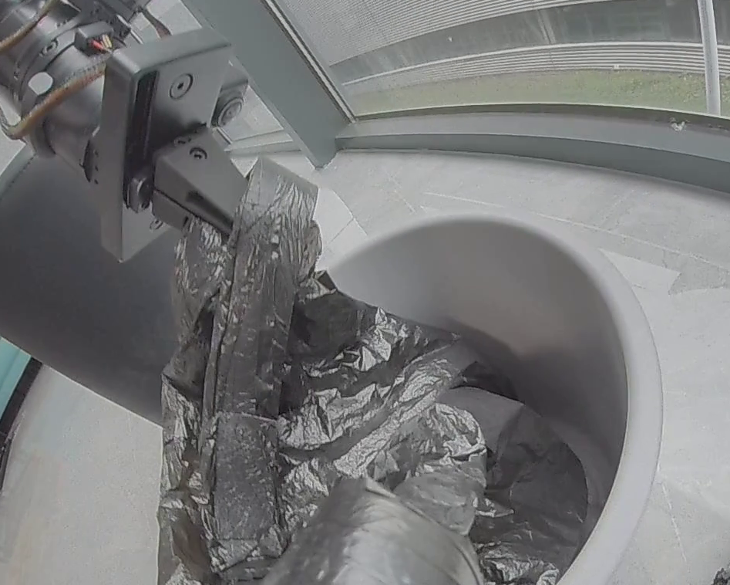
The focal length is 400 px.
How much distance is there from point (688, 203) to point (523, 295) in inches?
14.27

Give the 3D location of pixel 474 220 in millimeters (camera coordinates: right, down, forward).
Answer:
(55, -38, 201)

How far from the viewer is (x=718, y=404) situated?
237 millimetres

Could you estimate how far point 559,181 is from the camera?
531mm

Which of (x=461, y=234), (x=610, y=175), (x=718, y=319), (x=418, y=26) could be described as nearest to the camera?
(x=461, y=234)

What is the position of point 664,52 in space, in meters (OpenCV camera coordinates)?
(0.349, -0.329, 0.385)

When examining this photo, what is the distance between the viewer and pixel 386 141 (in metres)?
0.932

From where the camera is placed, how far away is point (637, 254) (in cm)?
38.0

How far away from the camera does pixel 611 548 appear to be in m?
0.076

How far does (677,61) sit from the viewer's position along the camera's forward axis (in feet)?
1.238

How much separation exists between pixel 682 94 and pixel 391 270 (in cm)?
48.8

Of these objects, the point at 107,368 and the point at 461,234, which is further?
the point at 107,368

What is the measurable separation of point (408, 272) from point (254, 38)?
3.209 ft

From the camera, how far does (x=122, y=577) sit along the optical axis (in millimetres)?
631

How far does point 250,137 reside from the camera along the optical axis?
183.8 centimetres

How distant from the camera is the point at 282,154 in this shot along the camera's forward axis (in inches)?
58.37

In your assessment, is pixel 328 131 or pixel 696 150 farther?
pixel 328 131

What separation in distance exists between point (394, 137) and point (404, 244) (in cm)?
74.0

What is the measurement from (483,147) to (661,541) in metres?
0.657

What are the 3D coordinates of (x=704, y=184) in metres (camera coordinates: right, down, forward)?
(0.398, -0.154, 0.373)

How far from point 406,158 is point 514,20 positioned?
1.210ft

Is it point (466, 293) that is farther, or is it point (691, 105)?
point (691, 105)

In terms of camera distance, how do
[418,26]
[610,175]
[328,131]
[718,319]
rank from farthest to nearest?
[328,131]
[418,26]
[610,175]
[718,319]
